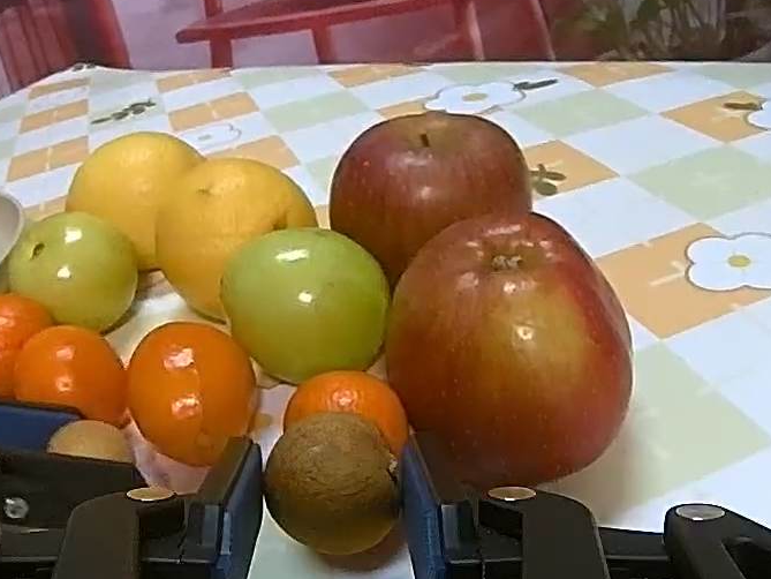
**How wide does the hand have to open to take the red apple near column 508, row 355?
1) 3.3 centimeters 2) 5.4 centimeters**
2) 5.4 centimeters

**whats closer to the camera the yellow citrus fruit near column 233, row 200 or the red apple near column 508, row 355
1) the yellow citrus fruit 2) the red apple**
2) the red apple

